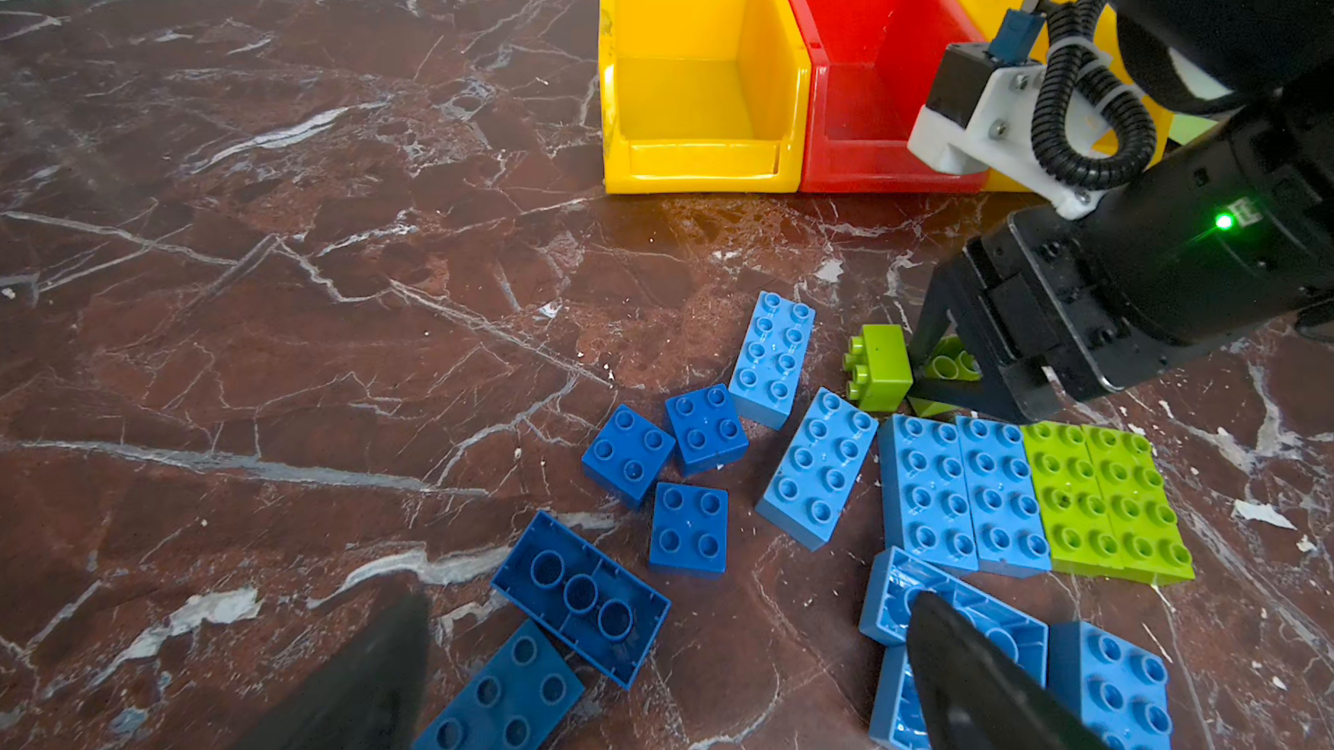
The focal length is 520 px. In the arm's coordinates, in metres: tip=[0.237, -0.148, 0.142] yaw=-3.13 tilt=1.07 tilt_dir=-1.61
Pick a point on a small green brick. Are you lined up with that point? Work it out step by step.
Small green brick: pixel (879, 368)
Spot straight below the gripper: (633, 670)
Error right in the image: about 0.118 m
Error up in the image: about 0.118 m
Image right, in the arm's axes = (cos(yaw), sin(yaw)) = (cos(-3.13), sin(-3.13)) = (-1.000, -0.012)
Image up, in the arm's axes = (-sin(yaw), cos(yaw)) = (0.012, -1.000)
Move = error right * image right + error up * image up = 0.118 * (-1.000, -0.012) + 0.118 * (0.012, -1.000) = (-0.117, -0.119) m
Target = tip + move = (0.237, -0.148) + (-0.117, -0.119) = (0.120, -0.267) m
Distance to move = sqrt((-0.117)^2 + (-0.119)^2) = 0.167 m
Lined up (within 0.02 m)? 0.167 >= 0.02, so no
